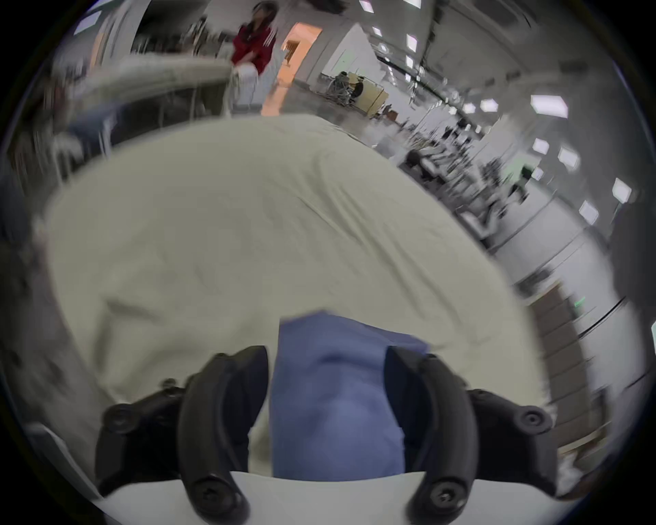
estimated depth of the surface at (363, 109) = 5876 mm
3D distance between the surface at (471, 220) and the surface at (416, 312) = 2658 mm
the surface at (204, 228) depth = 219 mm
the surface at (471, 220) compared to the surface at (416, 312), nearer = the surface at (416, 312)
the surface at (289, 168)/the surface at (361, 405) farther from lens = the surface at (289, 168)
the surface at (452, 353) depth from viewpoint = 289 mm
distance between the surface at (204, 228) and the surface at (363, 109) = 8294 mm
